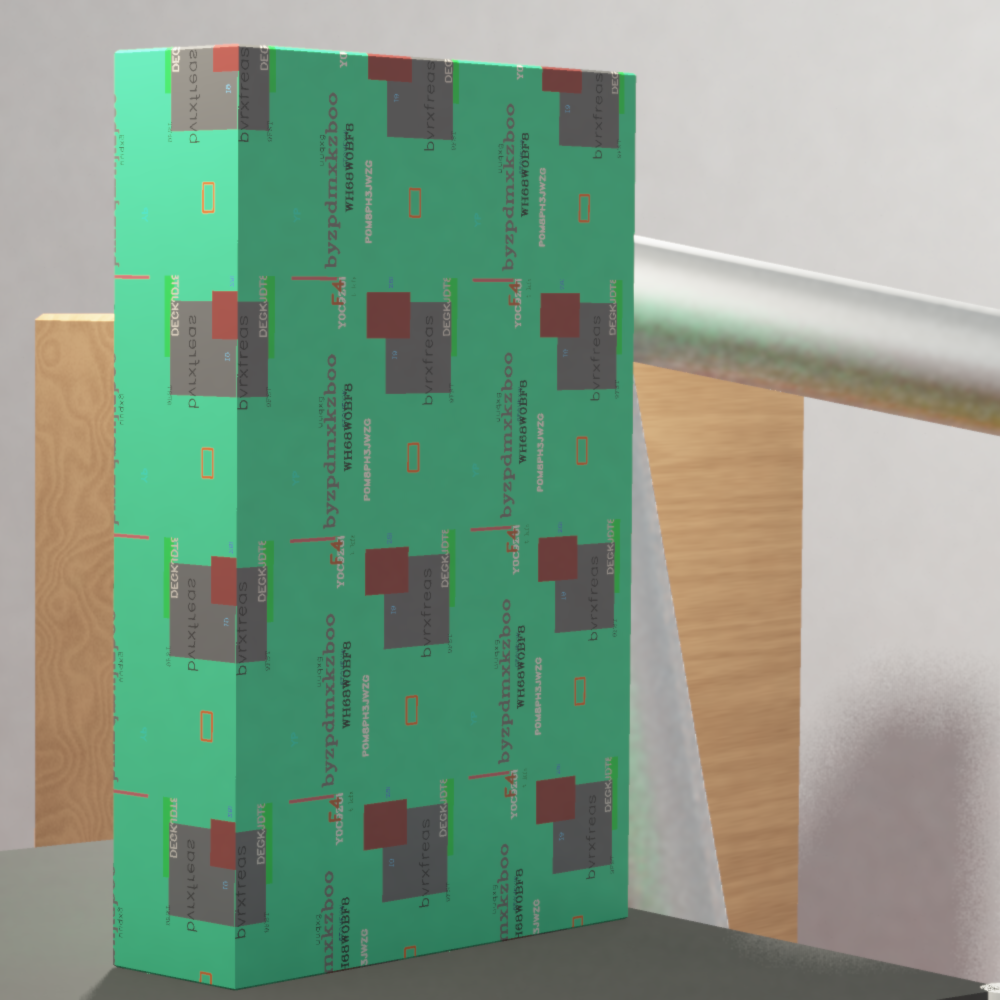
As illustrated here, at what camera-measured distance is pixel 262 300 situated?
114.2cm

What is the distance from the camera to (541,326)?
123.7 cm

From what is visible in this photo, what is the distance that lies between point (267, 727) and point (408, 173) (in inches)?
7.32

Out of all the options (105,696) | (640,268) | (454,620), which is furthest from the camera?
(105,696)

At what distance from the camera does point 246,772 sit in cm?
114.6

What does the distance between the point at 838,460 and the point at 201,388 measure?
2.870m

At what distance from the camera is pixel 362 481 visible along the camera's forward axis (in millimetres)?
1178

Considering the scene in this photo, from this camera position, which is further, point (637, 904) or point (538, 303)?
point (637, 904)

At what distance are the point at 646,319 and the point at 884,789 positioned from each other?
2556 mm

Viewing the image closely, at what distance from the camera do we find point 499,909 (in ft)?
4.051

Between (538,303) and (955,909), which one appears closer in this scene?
(538,303)

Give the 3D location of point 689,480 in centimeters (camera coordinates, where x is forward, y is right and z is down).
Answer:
(297.5, 15.4, -1.6)

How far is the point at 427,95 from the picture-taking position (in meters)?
1.192

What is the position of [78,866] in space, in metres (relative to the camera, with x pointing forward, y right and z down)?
(1.391, -0.160, 0.139)

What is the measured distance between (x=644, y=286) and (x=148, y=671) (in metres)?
0.364

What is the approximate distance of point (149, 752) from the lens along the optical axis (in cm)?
117.0

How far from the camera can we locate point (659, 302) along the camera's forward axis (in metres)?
1.457
